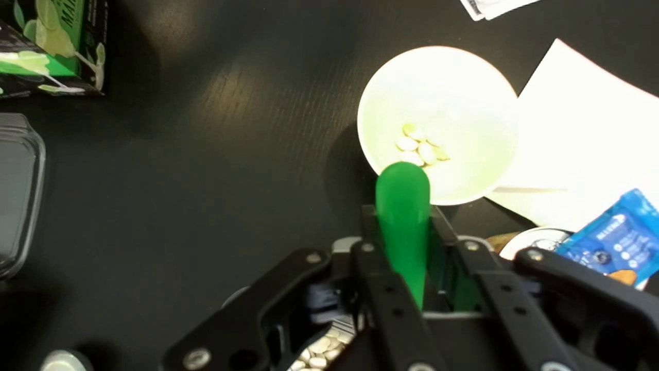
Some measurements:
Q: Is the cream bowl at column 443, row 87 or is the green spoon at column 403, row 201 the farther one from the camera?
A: the cream bowl
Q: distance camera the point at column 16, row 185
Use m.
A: approx. 0.312 m
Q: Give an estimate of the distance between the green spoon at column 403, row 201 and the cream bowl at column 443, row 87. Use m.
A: approx. 0.172 m
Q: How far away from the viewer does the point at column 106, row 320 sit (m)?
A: approx. 0.297 m
